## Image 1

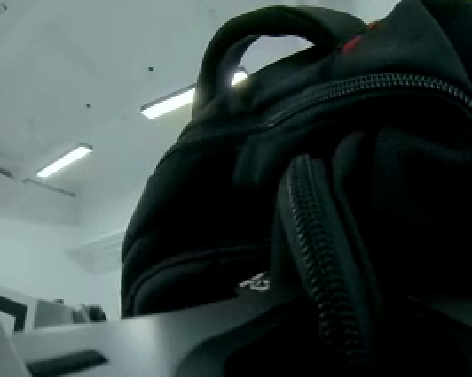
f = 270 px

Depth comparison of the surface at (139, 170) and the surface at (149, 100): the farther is the surface at (139, 170).
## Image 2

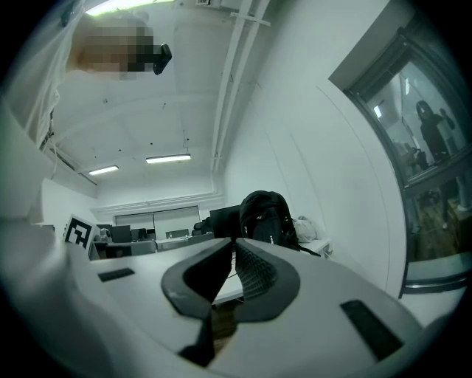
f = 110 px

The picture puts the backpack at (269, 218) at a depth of 0.6 m.
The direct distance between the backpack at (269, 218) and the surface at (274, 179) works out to 0.8 m.
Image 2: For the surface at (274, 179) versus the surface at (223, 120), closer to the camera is the surface at (274, 179).
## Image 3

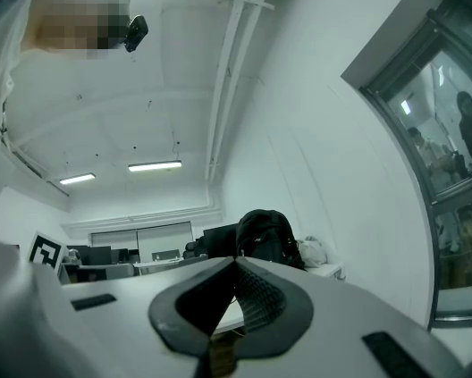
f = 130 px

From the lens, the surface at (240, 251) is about 0.7 m away.
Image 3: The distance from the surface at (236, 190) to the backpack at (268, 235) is 2.0 m.
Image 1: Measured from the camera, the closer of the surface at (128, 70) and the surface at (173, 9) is the surface at (173, 9).
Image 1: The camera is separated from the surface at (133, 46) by 2.6 m.
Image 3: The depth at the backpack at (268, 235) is 0.7 m.
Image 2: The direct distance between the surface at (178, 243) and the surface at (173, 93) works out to 3.8 m.
